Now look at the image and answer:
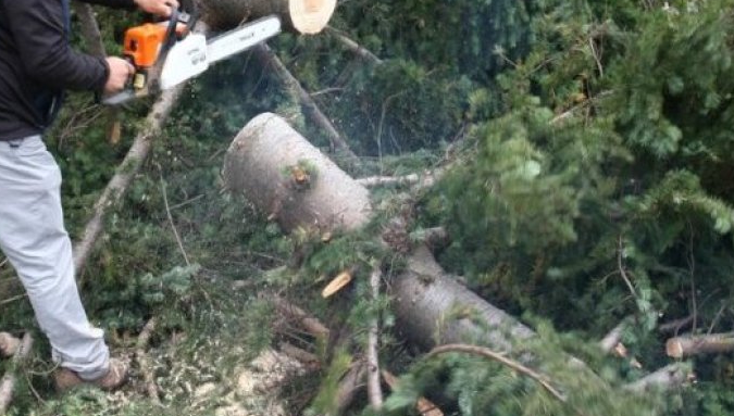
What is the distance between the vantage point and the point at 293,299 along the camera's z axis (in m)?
3.46

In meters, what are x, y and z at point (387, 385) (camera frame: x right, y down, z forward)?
(0.06, 0.56, 3.09)

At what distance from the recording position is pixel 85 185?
4155 mm

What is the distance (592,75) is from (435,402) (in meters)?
1.33

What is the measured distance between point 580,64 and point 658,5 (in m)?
0.34

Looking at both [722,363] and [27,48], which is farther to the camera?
[722,363]

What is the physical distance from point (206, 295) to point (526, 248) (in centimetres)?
130

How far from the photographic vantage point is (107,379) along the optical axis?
3387 mm

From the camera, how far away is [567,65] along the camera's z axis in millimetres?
3577

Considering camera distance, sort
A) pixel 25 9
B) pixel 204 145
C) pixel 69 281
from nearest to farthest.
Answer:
pixel 25 9
pixel 69 281
pixel 204 145

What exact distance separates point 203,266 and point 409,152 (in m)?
1.11

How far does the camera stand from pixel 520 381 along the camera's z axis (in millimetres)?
2482

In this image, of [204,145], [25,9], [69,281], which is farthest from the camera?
[204,145]

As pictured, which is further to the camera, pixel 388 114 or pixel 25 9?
pixel 388 114

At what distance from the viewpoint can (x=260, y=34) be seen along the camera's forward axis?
12.3 feet

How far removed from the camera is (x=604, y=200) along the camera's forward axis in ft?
10.1

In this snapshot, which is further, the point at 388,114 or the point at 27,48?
the point at 388,114

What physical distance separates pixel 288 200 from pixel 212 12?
1136mm

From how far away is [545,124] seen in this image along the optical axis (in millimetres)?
3093

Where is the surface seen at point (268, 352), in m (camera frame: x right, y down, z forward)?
(-0.37, 0.53, 3.57)

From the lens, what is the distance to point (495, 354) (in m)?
2.56

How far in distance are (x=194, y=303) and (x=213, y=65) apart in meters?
1.26

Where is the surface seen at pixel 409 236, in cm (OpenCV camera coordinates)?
(13, 9, 321)
